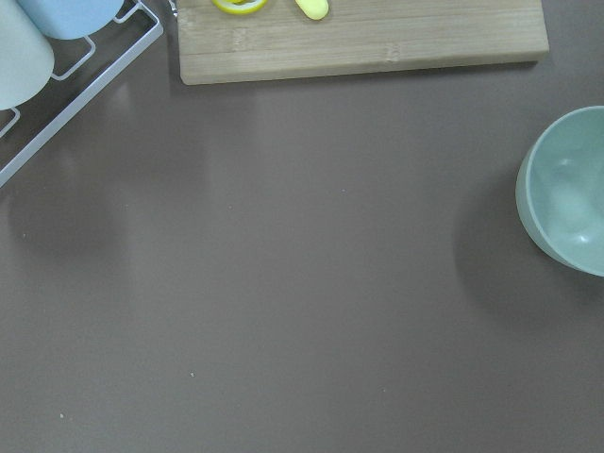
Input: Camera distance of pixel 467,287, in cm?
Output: 38.1
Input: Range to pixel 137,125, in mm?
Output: 389
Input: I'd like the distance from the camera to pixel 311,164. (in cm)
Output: 39.0
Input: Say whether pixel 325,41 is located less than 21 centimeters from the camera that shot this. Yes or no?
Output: no
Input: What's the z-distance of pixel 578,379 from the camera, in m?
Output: 0.375
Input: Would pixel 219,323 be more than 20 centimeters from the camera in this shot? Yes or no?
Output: yes
